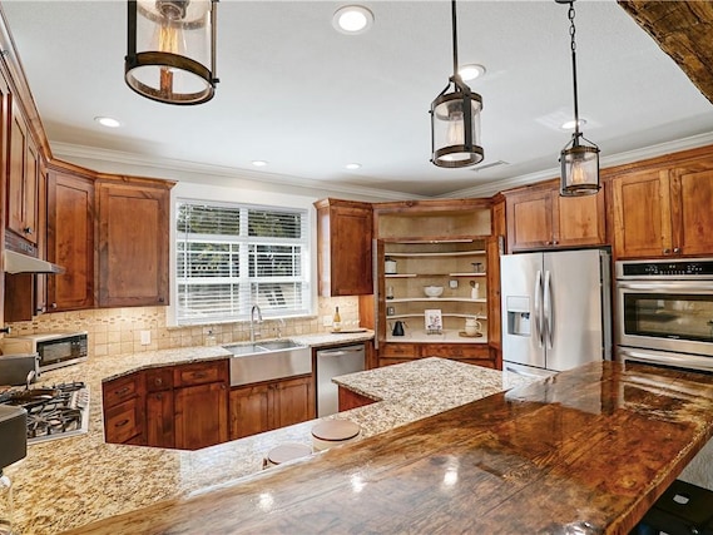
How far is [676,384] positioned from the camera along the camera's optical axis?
152cm

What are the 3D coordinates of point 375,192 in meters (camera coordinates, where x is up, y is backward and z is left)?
(0.95, -5.18, -0.24)

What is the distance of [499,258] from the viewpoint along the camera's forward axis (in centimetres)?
432

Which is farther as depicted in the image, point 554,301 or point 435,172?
point 435,172

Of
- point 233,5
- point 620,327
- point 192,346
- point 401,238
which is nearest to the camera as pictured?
point 233,5

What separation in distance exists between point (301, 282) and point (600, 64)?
133 inches

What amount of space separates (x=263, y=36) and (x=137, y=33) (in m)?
1.29

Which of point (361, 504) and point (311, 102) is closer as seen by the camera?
point (361, 504)

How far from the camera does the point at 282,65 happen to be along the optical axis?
2158 mm

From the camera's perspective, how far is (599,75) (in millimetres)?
2318

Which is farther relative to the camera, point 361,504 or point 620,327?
point 620,327

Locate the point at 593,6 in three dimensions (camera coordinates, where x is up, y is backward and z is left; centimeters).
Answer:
(110, -174, -100)

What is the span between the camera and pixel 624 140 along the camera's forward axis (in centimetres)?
339

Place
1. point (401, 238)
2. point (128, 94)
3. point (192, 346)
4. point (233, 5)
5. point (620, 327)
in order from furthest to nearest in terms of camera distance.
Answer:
point (401, 238), point (192, 346), point (620, 327), point (128, 94), point (233, 5)

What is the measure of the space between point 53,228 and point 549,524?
3.43m

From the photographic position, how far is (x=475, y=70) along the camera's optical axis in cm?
222

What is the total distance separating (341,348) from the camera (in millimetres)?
4225

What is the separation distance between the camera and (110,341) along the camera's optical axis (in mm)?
3506

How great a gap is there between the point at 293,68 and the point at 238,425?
286cm

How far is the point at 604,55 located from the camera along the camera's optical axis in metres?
2.11

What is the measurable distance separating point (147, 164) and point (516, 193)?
353 cm

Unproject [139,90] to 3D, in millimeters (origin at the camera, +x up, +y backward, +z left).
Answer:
(379, -874, 466)

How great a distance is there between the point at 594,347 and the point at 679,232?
1.05 m
